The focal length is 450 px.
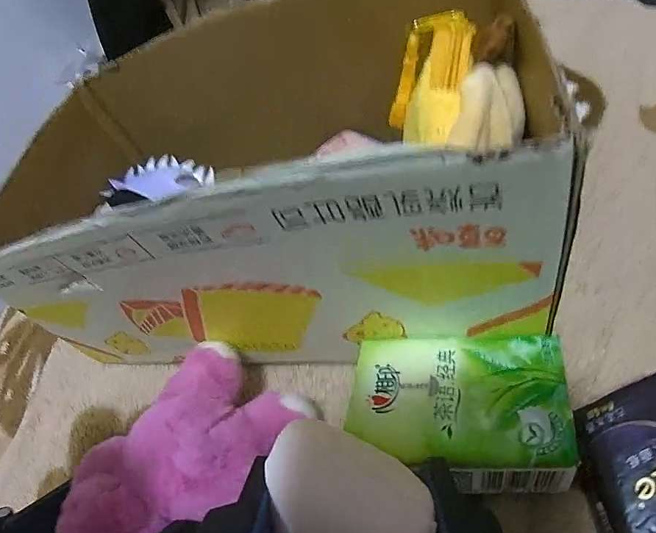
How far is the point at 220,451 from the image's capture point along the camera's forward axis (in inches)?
5.56

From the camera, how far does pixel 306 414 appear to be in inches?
6.39

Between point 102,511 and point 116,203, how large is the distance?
161mm

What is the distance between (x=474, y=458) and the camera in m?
0.124

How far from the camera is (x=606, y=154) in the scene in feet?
0.703

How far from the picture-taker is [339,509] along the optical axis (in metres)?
0.087

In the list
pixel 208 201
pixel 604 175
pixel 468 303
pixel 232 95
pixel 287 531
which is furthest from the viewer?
pixel 232 95

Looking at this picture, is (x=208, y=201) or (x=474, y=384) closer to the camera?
(x=208, y=201)

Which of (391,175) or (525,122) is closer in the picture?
(391,175)

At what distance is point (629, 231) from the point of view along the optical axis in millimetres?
181

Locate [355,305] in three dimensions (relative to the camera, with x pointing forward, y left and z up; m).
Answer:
(0.149, -0.009, -0.013)

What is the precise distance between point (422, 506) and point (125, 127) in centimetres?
28.0

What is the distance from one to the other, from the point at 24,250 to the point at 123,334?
7.3 centimetres

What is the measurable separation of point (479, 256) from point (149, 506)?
0.134m

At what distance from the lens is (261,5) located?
20.0 centimetres

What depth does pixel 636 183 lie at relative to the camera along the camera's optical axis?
0.642ft

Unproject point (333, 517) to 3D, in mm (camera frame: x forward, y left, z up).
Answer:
(86, -1, -53)

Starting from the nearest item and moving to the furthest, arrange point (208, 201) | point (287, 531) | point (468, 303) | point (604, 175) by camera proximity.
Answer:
1. point (287, 531)
2. point (208, 201)
3. point (468, 303)
4. point (604, 175)

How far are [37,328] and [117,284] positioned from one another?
21.9 cm

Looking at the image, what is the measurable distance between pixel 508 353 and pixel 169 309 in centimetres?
12.6

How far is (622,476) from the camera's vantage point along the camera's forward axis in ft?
0.358

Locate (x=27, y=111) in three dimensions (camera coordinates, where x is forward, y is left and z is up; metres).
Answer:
(0.936, 0.762, 0.438)
